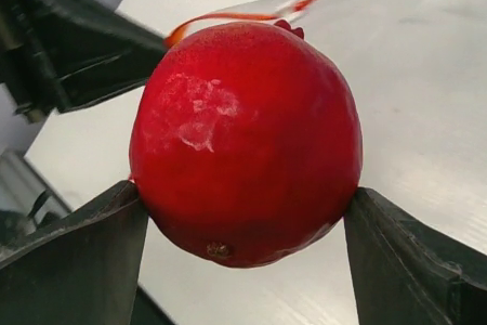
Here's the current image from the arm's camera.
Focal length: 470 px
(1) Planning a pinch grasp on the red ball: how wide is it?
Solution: 2.6 inches
